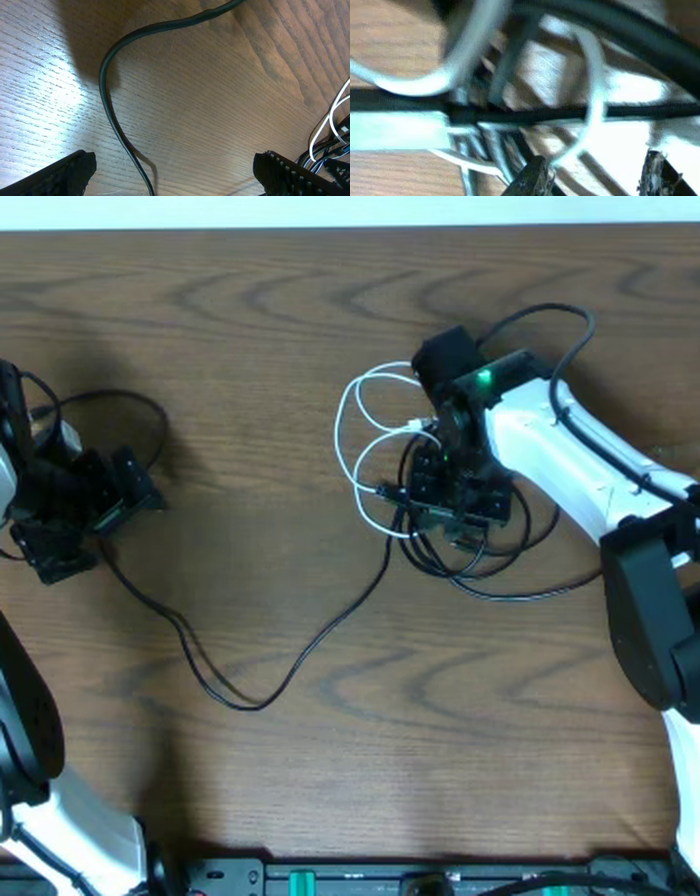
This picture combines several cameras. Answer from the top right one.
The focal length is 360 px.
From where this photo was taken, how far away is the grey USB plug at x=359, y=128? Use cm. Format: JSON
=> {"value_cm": 11.2}
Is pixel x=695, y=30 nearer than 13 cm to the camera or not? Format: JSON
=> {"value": true}
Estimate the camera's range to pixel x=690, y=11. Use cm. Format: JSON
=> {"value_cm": 7.0}
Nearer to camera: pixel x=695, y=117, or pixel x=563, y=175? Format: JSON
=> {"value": "pixel x=695, y=117"}
